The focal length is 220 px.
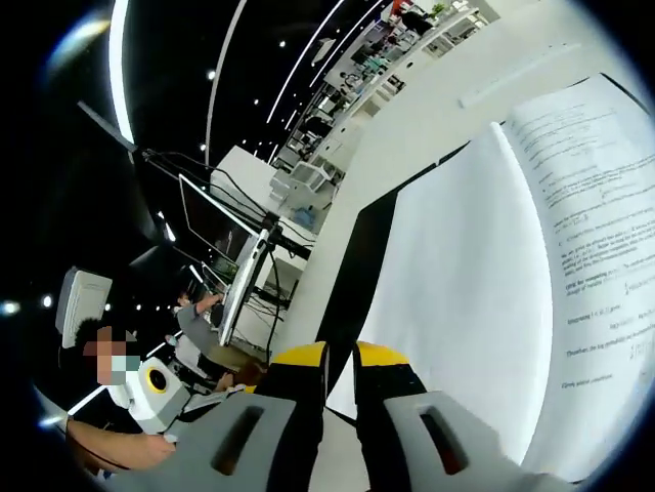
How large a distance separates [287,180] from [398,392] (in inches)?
151.46

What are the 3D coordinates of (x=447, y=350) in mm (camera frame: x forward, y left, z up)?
(121, -76, -67)

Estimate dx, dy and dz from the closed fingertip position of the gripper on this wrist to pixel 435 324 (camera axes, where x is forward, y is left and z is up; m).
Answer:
(0.019, -0.071, 0.006)

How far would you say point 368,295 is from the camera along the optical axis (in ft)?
0.812

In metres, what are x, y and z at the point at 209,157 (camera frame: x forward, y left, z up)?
(3.553, 2.592, 1.902)

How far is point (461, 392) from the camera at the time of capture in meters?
0.094

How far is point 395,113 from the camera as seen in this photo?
58.8 centimetres

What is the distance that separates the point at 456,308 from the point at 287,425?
0.440 feet

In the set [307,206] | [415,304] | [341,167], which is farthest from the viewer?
[307,206]

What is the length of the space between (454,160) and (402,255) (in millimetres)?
134

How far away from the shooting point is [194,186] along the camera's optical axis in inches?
15.00

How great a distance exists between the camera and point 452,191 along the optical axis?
19.7cm

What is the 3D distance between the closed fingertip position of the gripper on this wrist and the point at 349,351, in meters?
0.108

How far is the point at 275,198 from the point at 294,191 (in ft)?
2.426

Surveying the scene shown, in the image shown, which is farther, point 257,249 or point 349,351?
point 257,249

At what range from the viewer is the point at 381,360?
3.61 inches

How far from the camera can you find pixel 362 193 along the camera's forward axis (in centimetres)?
45.3

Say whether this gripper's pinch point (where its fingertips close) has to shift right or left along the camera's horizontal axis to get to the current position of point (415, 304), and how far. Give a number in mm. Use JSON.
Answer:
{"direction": "right", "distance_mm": 64}

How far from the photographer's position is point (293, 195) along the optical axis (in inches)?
145.16

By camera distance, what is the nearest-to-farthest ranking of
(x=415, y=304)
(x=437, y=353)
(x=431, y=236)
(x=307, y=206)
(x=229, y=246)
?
1. (x=437, y=353)
2. (x=415, y=304)
3. (x=431, y=236)
4. (x=229, y=246)
5. (x=307, y=206)

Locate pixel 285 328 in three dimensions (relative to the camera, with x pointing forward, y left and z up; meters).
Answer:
(0.442, 0.112, -0.170)

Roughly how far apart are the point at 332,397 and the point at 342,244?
10.62 inches

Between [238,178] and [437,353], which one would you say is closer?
[437,353]

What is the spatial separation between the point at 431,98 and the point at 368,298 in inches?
18.96

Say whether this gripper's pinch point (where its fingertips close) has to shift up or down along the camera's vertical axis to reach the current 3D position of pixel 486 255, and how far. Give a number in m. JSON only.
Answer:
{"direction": "up", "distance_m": 0.058}

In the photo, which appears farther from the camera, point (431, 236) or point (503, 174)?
point (431, 236)

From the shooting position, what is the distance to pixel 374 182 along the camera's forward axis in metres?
0.426
